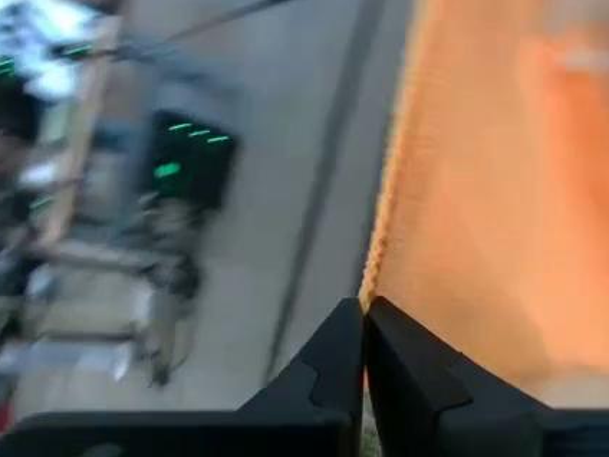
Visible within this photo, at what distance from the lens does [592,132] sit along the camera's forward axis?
0.37 m

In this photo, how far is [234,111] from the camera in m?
2.88

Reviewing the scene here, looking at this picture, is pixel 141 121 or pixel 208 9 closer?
pixel 141 121

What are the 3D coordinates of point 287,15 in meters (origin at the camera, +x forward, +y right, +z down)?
(2.532, -0.087, -1.152)

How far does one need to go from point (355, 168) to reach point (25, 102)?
2.38 metres

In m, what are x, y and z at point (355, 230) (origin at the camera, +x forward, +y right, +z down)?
(1.812, 0.200, 0.009)

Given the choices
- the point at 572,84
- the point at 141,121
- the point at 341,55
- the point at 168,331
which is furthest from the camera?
the point at 168,331

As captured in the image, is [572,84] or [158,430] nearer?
[158,430]

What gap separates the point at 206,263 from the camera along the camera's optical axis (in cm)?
286.6

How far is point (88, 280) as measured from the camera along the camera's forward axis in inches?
139.70

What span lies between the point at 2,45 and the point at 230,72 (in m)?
1.43

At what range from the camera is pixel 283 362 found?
80.84 inches

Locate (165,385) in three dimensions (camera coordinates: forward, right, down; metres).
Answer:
(3.050, -0.907, 1.034)

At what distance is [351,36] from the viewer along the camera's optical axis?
2.04m

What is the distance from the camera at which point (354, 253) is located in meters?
1.80

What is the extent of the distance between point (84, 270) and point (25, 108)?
1200mm

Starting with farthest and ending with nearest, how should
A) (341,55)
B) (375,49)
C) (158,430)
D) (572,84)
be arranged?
1. (341,55)
2. (375,49)
3. (572,84)
4. (158,430)

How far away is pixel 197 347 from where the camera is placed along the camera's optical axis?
2.76 m

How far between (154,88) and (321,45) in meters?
1.30

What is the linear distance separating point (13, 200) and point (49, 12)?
4.043ft

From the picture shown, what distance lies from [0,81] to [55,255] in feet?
3.83

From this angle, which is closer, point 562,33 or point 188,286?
point 562,33

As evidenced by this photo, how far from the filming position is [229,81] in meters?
3.02
